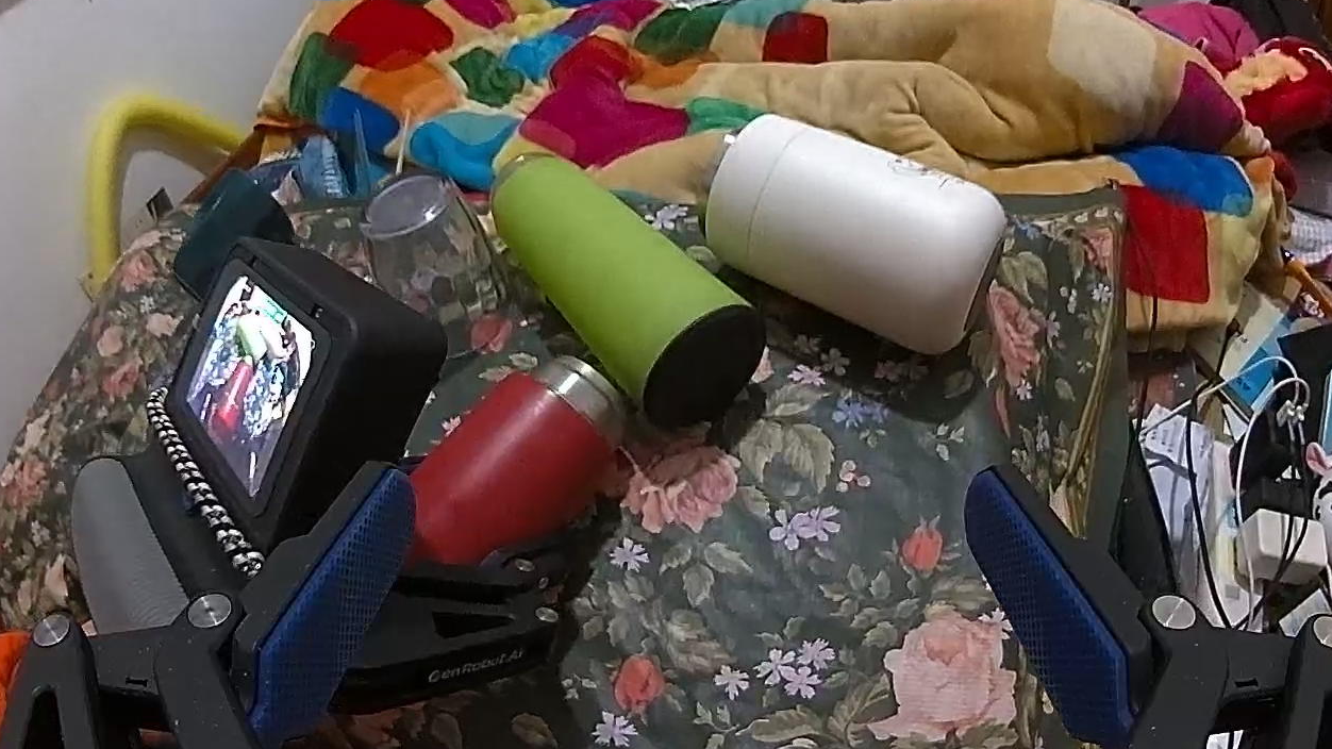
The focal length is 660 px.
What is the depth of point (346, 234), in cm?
44.4
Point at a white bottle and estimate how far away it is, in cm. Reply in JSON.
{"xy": [891, 244], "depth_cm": 27.6}
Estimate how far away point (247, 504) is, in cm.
12.1
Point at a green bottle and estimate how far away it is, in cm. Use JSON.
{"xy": [671, 335], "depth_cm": 26.0}
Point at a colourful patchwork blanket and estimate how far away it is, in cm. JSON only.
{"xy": [459, 52], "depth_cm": 81.0}
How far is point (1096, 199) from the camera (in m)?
0.48
